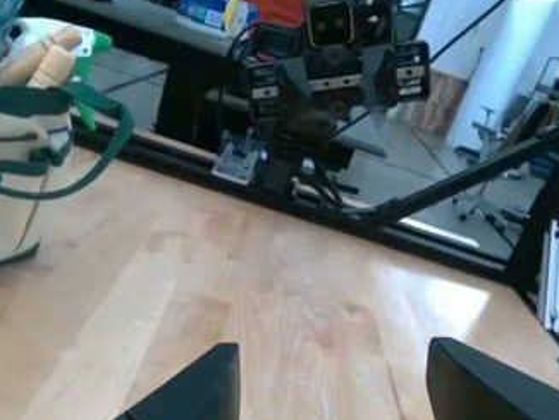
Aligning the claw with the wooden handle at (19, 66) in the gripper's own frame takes 7 inches left and 2 inches up.
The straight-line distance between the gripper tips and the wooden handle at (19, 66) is 13 inches.
